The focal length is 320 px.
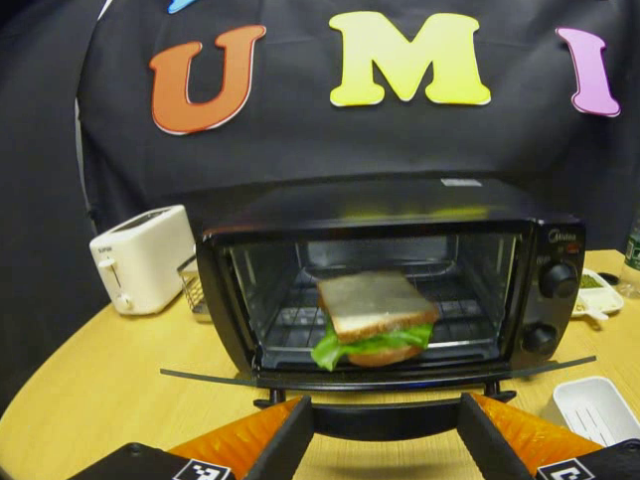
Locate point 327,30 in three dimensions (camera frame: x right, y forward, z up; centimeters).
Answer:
(-1.8, 54.3, 51.2)

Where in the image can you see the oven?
(394, 284)

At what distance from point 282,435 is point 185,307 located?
458 mm

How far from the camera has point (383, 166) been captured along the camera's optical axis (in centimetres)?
60.8

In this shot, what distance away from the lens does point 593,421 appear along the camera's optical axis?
0.15m

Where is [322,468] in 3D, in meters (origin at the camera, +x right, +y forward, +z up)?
(-0.011, 0.200, -0.213)

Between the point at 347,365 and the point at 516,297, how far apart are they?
0.17m

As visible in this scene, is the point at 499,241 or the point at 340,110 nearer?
the point at 499,241

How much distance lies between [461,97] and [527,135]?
169 mm

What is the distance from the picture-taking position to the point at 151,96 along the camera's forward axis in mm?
629

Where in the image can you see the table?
(85, 398)

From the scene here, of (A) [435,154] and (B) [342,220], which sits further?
(A) [435,154]

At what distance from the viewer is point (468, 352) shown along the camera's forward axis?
0.853 feet

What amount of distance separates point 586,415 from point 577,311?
18.8 centimetres

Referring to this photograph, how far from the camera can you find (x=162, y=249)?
51.7 cm

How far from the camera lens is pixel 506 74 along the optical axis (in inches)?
20.02

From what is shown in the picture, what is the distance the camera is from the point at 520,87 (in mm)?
509

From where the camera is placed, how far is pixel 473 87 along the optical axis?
53.2 cm

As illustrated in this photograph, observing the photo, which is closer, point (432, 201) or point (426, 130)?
point (432, 201)
